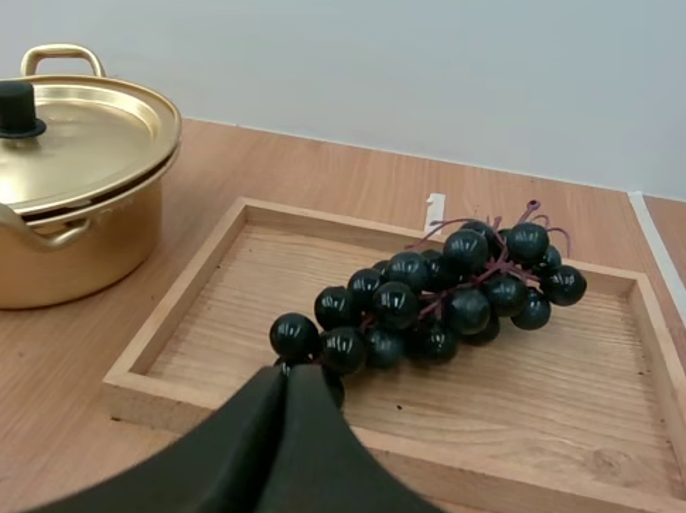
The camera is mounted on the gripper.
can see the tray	Yes
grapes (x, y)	(442, 300)
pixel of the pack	No pack in view
